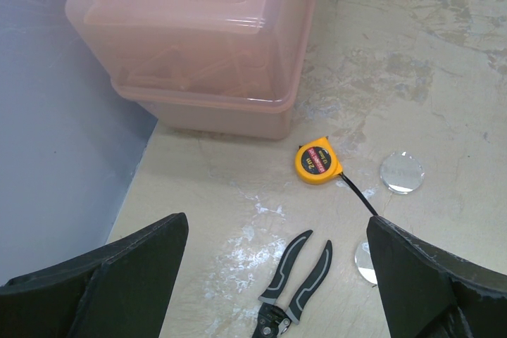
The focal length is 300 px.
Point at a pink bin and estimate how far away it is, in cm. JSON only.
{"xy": [201, 58], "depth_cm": 28.6}
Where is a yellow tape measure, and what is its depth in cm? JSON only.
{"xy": [317, 165], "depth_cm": 40.6}
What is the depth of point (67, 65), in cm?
34.4
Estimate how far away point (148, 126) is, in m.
0.50
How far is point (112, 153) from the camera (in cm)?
43.2
